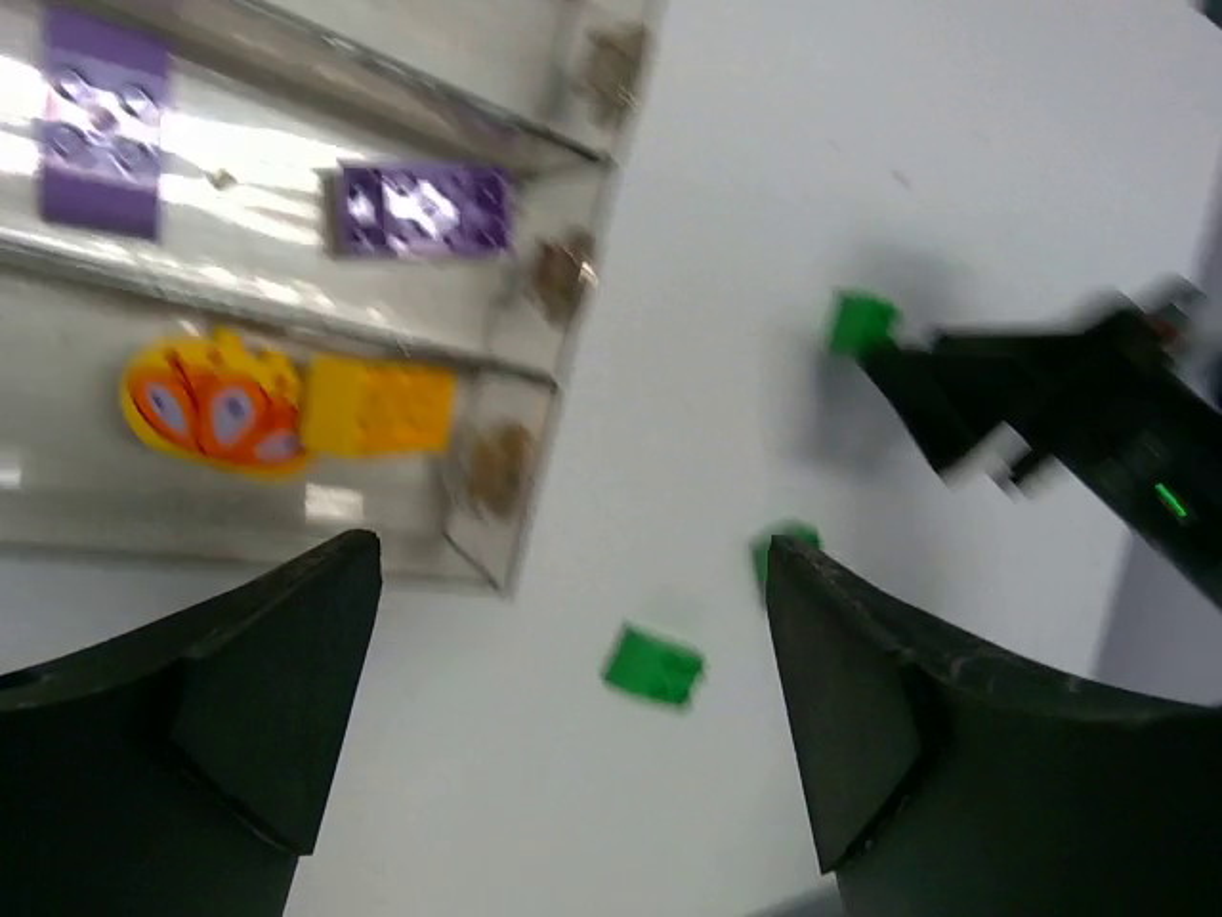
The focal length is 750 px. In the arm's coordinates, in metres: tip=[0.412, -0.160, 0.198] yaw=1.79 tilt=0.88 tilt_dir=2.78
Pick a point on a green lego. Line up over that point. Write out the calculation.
Green lego: at (652, 667)
Going straight down, the gripper lands at: (374, 455)
Gap right in the image ≈ 0.145 m
Gap up in the image ≈ -0.129 m
Image right, in the arm's axes = (cos(yaw), sin(yaw)) = (cos(1.79), sin(1.79)) = (-0.217, 0.976)
Image up, in the arm's axes = (-sin(yaw), cos(yaw)) = (-0.976, -0.217)
Move = gap right × image right + gap up × image up = 0.145 × (-0.217, 0.976) + (-0.129) × (-0.976, -0.217) = (0.094, 0.170) m
New position = tip + move = (0.412, -0.160) + (0.094, 0.170) = (0.506, 0.010) m
Length of the move = √(0.094² + 0.170²) = 0.194 m
Lined up before the move (within 0.02 m)? 0.194 ≥ 0.02, so no
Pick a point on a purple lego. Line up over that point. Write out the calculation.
Purple lego: at (401, 211)
Going straight down, the gripper lands at: (374, 455)
Gap right in the image ≈ 0.021 m
Gap up in the image ≈ 0.084 m
Image right, in the arm's axes = (cos(yaw), sin(yaw)) = (cos(1.79), sin(1.79)) = (-0.217, 0.976)
Image up, in the arm's axes = (-sin(yaw), cos(yaw)) = (-0.976, -0.217)
Move = gap right × image right + gap up × image up = 0.021 × (-0.217, 0.976) + 0.084 × (-0.976, -0.217) = (-0.087, 0.002) m
New position = tip + move = (0.412, -0.160) + (-0.087, 0.002) = (0.325, -0.158) m
Length of the move = √((-0.087)² + 0.002²) = 0.087 m
Lined up before the move (within 0.02 m)? 0.087 ≥ 0.02, so no
